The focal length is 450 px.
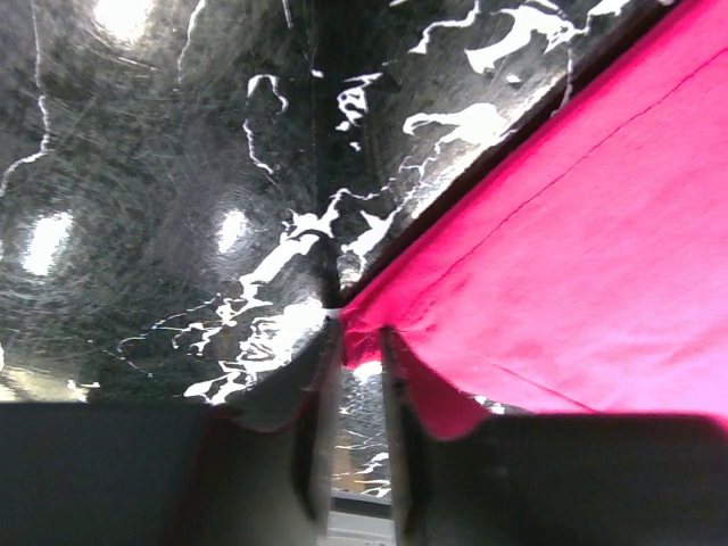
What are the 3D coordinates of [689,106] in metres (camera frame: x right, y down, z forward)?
(0.068, -0.036, 0.091)

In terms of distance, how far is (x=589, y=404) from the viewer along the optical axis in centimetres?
18.9

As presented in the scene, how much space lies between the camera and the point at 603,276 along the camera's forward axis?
0.424 ft

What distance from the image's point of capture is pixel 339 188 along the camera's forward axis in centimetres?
10.6

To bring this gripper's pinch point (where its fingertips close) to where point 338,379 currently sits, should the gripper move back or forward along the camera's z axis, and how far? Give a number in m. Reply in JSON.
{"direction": "back", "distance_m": 0.055}

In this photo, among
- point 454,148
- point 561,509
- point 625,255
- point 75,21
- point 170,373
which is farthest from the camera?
point 170,373

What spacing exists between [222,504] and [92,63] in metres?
0.086

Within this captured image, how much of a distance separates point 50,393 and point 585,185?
20.2 centimetres

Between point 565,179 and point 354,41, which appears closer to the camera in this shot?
point 354,41

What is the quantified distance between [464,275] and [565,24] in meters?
0.066

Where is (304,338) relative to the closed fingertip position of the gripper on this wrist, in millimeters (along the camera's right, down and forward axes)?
(-19, 2, 4)

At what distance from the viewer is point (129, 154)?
96mm

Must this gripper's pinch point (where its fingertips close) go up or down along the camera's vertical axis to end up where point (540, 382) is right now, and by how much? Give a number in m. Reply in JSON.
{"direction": "down", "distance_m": 0.022}

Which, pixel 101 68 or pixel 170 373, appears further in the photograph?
pixel 170 373

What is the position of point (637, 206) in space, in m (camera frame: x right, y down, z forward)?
(0.068, -0.018, 0.111)

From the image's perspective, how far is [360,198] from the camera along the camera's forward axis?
10.8cm

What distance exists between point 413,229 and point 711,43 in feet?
0.229

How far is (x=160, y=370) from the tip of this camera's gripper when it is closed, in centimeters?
7.8

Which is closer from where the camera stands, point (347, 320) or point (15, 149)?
point (15, 149)

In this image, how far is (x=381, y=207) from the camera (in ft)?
0.364

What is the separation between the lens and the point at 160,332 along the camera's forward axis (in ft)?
0.482

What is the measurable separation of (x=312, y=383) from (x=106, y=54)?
7.3 centimetres

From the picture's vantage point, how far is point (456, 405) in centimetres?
8.2

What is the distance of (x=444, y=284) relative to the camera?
12.9 centimetres

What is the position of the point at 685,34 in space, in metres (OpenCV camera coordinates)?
(0.059, -0.045, 0.081)

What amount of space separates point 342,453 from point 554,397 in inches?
6.29

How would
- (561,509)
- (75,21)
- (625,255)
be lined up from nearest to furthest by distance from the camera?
(561,509) < (75,21) < (625,255)
